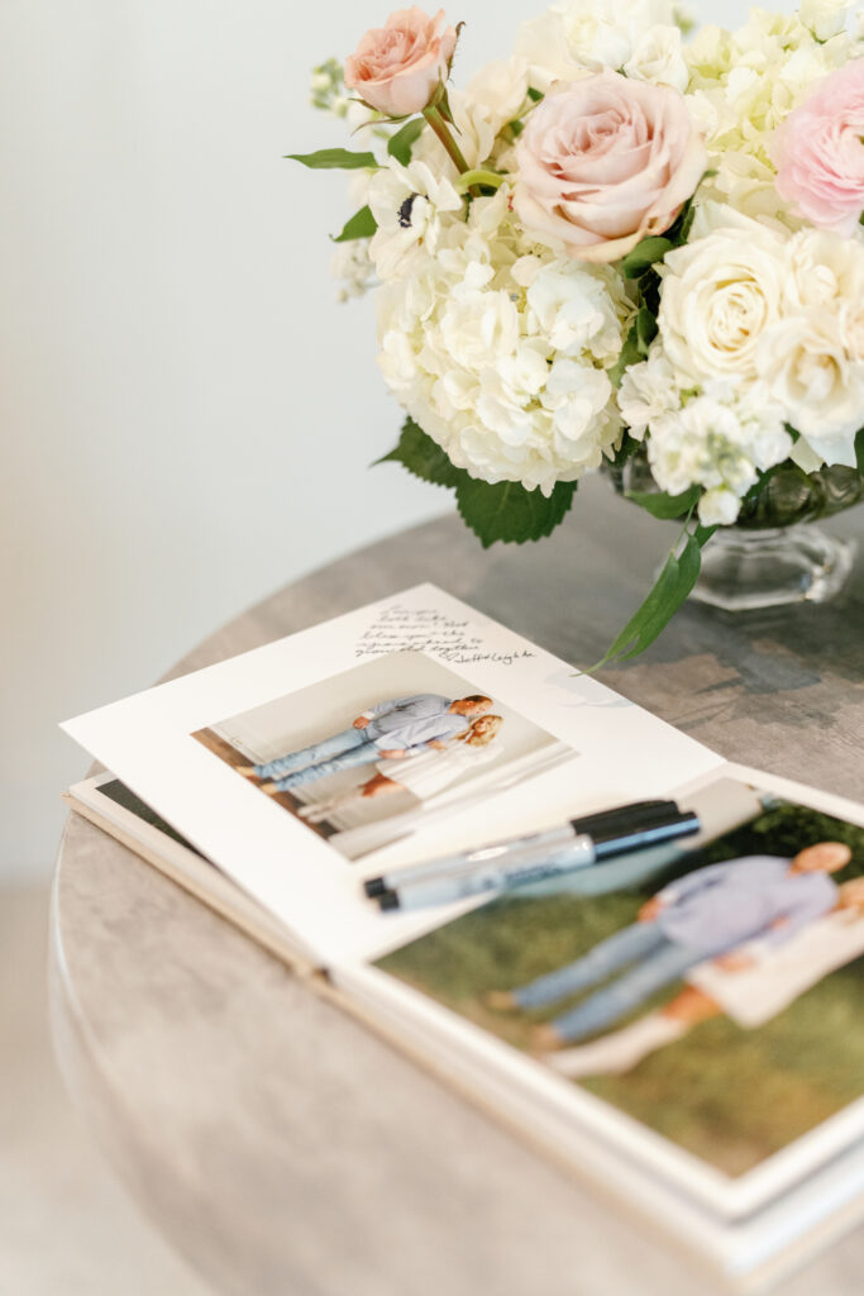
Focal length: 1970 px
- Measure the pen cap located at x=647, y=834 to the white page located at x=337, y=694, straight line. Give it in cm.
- 17.9 cm.
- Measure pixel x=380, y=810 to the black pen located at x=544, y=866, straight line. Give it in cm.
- 8.1 cm.
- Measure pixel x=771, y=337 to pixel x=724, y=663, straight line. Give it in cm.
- 21.8 cm.
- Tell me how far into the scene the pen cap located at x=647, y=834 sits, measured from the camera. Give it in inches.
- 31.7 in.
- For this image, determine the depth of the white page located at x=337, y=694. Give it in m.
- 0.913 m.
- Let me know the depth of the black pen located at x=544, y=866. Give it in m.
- 0.793 m.
